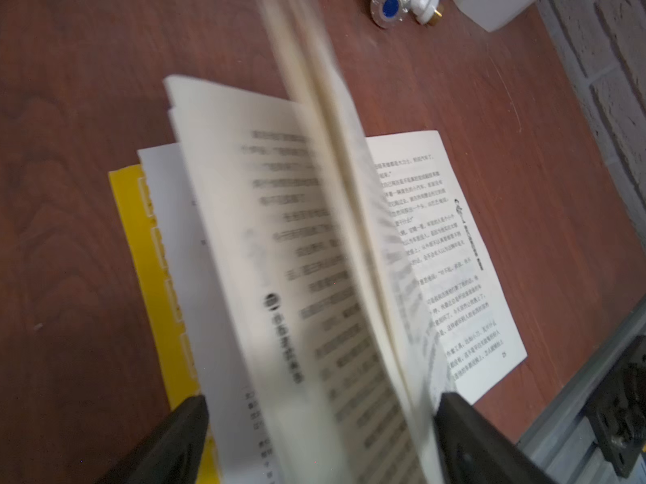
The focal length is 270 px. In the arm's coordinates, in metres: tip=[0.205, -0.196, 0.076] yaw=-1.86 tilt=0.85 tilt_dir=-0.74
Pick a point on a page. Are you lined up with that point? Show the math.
Page: at (447, 253)
Spot straight below the gripper: (269, 369)
Offset right in the picture ~ 0.149 m
Offset up in the picture ~ 0.080 m
Picture right, in the arm's axes = (cos(yaw), sin(yaw)) = (cos(-1.86), sin(-1.86)) = (-0.285, -0.958)
Picture up, in the arm's axes = (-sin(yaw), cos(yaw)) = (0.958, -0.285)
Move = offset right * picture right + offset up * picture up = 0.149 * (-0.285, -0.958) + 0.080 * (0.958, -0.285) = (0.034, -0.166) m
Target = tip + move = (0.205, -0.196) + (0.034, -0.166) = (0.239, -0.362) m
Length of the move = sqrt(0.034**2 + (-0.166)**2) = 0.169 m
Lined up (within 0.02 m)? 0.169 >= 0.02, so no
